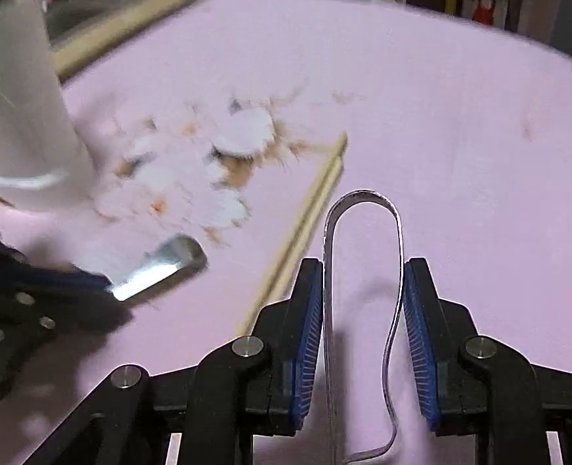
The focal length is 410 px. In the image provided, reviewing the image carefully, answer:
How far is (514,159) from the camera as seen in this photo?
22.0 cm

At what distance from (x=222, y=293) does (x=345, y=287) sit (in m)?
0.056

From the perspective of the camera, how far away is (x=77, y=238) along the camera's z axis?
21.3 cm

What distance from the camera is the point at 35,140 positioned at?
20.4 cm

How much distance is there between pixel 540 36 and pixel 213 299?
44.72 inches

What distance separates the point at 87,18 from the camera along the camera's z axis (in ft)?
1.928

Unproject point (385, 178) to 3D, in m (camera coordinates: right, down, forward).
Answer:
(0.057, -0.030, 0.224)

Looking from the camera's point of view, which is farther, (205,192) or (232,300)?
(205,192)

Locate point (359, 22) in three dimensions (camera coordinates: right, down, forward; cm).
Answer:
(7.2, -21.7, 37.4)

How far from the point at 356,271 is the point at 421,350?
0.327 ft

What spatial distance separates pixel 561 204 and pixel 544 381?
0.547 feet

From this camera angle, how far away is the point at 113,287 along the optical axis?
18.3 cm

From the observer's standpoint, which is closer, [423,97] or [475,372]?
[475,372]

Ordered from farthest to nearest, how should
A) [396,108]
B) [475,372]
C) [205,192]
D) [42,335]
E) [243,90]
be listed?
[243,90]
[396,108]
[205,192]
[42,335]
[475,372]

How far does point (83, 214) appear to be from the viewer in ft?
0.740

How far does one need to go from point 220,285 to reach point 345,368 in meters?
0.070

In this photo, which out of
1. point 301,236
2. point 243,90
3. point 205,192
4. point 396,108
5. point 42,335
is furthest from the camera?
point 243,90

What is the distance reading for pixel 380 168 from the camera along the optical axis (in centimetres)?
23.0

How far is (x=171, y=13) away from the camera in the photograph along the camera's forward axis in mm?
492

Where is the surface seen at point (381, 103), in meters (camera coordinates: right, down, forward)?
(0.068, -0.093, 0.276)

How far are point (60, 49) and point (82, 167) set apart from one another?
0.317 m

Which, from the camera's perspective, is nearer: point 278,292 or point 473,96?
point 278,292

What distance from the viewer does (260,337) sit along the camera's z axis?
9.3 centimetres
